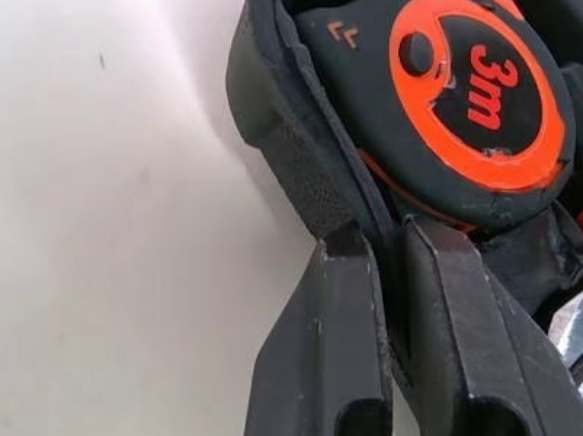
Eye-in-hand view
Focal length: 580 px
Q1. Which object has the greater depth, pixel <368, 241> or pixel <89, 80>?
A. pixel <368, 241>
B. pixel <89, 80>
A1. B

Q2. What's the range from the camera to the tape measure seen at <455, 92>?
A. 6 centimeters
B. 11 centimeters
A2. B

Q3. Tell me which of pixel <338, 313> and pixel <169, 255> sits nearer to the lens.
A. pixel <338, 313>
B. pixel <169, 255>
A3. A

